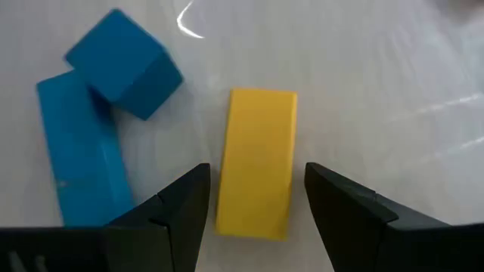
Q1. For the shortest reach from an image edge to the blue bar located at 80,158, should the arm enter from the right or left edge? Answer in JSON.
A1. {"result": "left"}

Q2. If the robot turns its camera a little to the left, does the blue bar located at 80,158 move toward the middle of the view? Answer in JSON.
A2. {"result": "yes"}

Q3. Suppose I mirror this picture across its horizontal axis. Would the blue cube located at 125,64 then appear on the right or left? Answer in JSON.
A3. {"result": "left"}

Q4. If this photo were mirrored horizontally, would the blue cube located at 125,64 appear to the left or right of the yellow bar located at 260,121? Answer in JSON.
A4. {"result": "right"}

